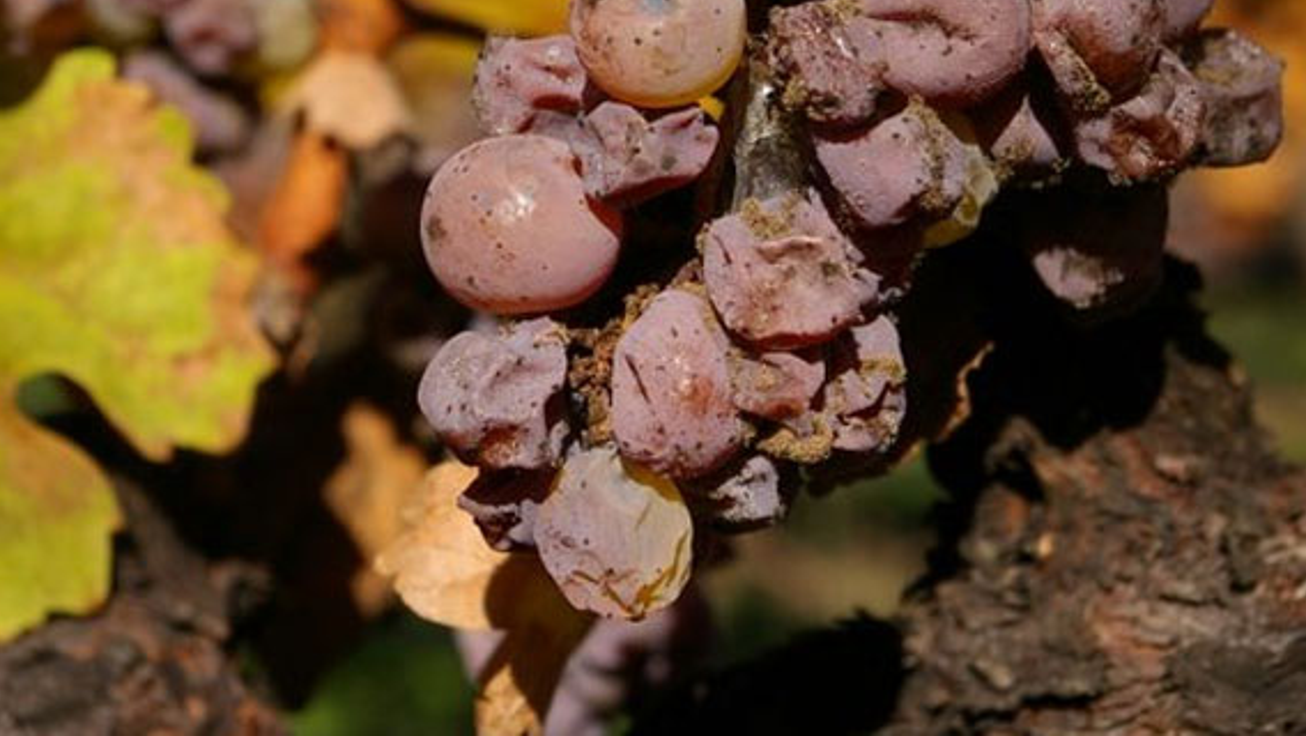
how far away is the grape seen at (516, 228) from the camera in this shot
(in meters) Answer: Approx. 0.281 meters.
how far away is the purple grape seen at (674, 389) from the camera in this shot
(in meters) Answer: Approx. 0.280 meters.
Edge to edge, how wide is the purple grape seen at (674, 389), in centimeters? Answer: Approx. 0.9 centimeters.
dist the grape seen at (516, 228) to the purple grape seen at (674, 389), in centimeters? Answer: Approx. 1.7 centimeters.
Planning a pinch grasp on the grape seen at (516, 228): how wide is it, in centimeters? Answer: Approx. 1.4 centimeters.
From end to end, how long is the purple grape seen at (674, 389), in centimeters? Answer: Approx. 1.4 centimeters.
